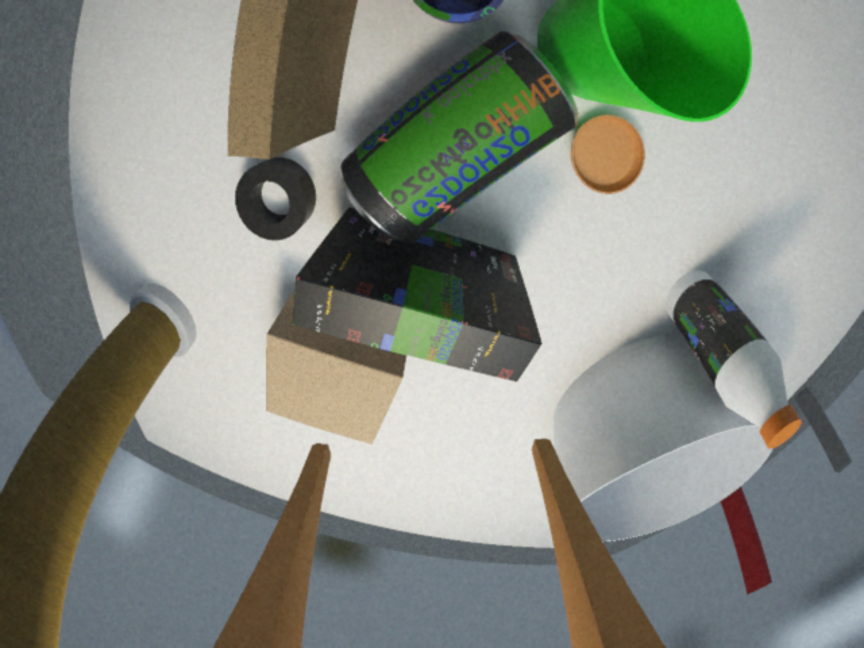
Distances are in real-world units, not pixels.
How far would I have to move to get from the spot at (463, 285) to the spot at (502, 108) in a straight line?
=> 9.6cm.
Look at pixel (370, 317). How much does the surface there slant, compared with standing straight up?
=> 90°.
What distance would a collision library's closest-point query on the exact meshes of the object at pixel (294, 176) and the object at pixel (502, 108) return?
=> 3.8cm.
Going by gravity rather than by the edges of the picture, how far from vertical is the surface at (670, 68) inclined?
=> 1°.
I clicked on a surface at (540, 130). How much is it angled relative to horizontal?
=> 35°.
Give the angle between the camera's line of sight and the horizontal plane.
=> 52°.
